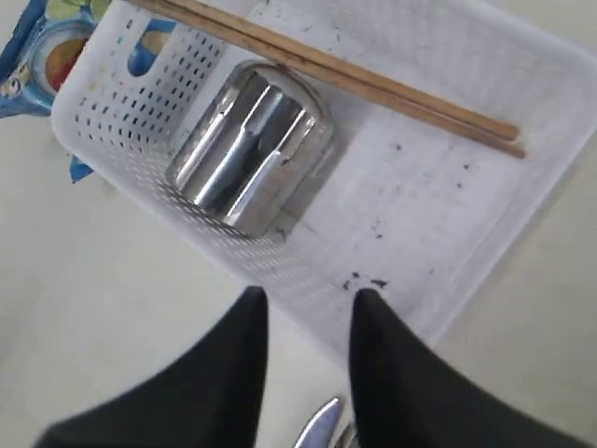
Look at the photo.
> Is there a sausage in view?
nope
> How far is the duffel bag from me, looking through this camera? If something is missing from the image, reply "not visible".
not visible
> What's the distance from my viewpoint to the cup? If something is missing from the image, reply "not visible".
23.0 cm
